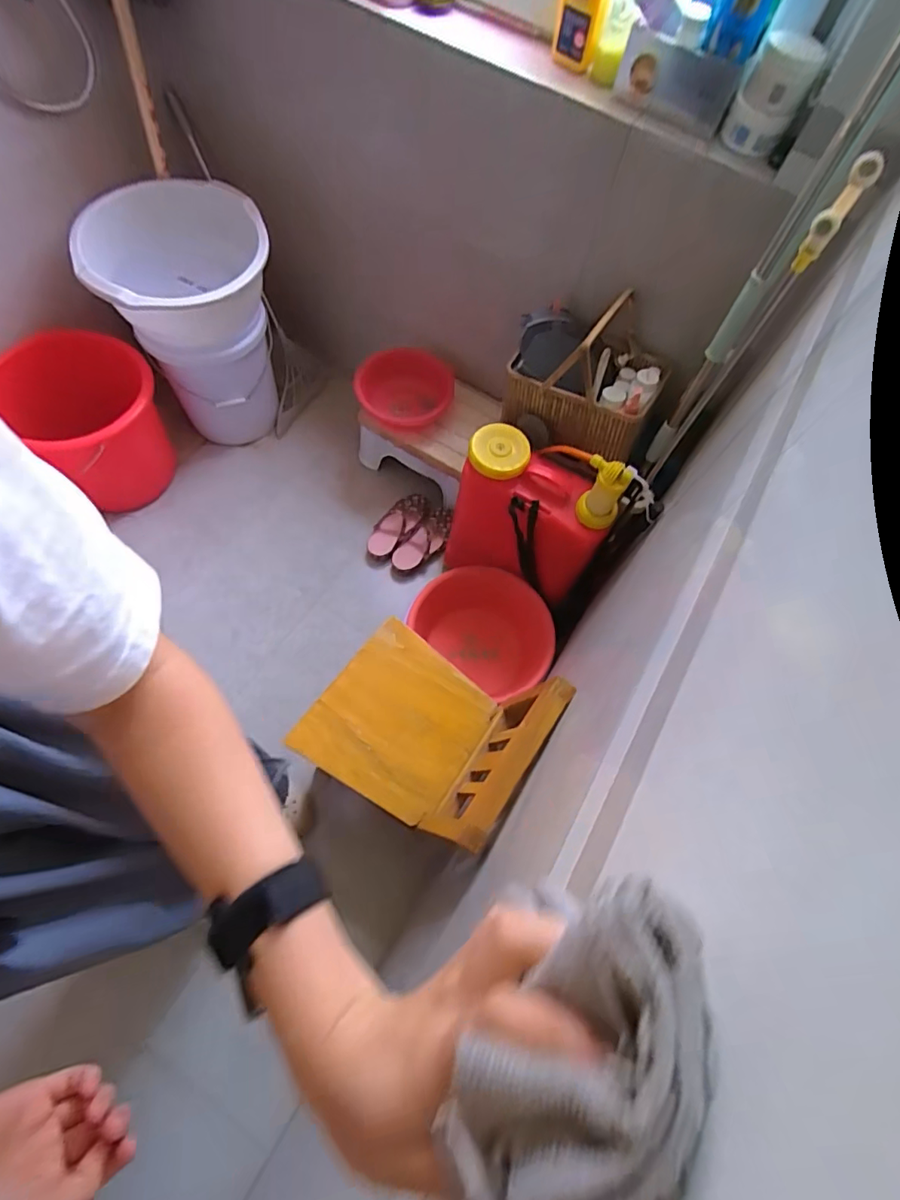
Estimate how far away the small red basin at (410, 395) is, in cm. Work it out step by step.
Edge pixels: (352, 387), (454, 387)
Actual size ≈ 26.3 cm
Size in the image = 454 - 352 = 102 px
Focal length ≈ 530 px
Distance = focal length * actual size / size in the image = 530 * 26.3 / 102 = 136.7 cm
